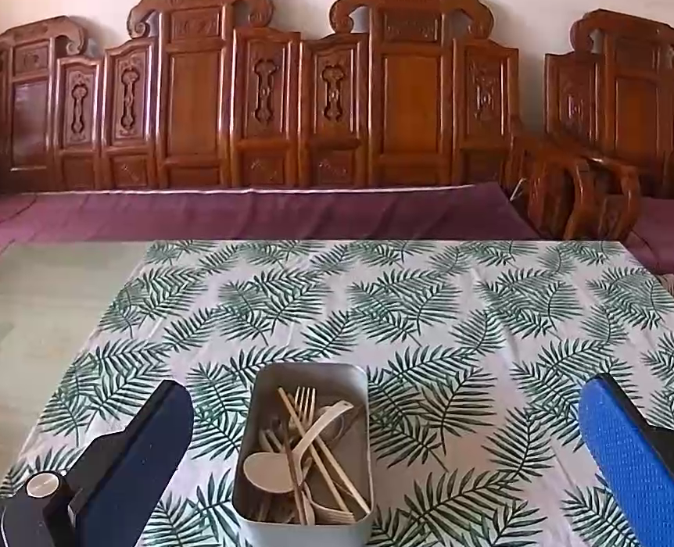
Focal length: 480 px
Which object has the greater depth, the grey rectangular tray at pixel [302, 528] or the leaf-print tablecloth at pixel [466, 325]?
The leaf-print tablecloth.
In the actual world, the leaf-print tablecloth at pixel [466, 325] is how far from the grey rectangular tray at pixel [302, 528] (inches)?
About 16.0 in.
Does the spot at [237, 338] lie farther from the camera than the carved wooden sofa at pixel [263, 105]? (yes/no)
No.
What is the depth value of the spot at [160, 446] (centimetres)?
About 10.2 cm.
